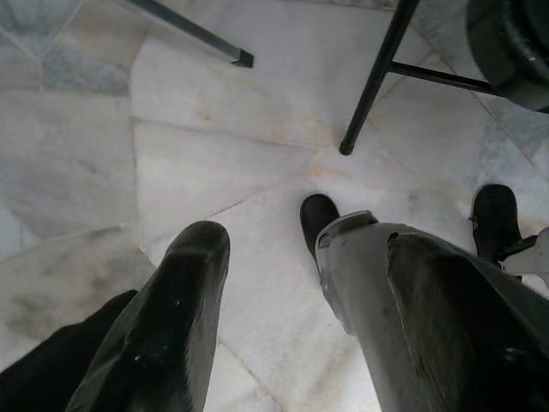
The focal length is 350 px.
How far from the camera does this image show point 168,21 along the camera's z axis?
0.484 meters

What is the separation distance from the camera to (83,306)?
67.3cm

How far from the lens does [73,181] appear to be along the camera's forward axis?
65.6cm

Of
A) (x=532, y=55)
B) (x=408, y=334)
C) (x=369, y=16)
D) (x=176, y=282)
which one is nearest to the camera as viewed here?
(x=176, y=282)

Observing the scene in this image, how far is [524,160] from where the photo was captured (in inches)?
24.64

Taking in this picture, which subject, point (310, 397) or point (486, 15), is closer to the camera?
point (486, 15)

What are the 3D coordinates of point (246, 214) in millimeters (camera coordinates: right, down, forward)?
(-60, 17, 647)

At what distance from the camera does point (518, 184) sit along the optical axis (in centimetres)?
63.0

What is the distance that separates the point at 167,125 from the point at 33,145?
26.1cm

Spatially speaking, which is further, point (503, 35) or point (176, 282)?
point (503, 35)

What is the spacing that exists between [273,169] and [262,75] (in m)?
0.171

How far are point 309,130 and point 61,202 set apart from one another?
0.486 m

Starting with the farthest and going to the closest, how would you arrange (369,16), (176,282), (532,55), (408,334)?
(369,16) → (532,55) → (408,334) → (176,282)

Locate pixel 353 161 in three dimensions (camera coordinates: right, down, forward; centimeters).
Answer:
(13.5, -7.8, 63.6)

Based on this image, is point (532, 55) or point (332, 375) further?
point (332, 375)

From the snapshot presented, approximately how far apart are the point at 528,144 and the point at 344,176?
1.087 ft

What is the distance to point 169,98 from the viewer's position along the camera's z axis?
25.17 inches

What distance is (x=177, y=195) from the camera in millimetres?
649

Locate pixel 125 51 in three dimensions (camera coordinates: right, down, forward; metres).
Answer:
(-0.282, -0.279, 0.637)

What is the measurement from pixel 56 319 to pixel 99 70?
483 millimetres

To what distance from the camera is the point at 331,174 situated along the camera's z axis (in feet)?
2.095

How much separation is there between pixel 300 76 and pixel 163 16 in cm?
25.1

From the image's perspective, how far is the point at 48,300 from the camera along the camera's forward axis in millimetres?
675
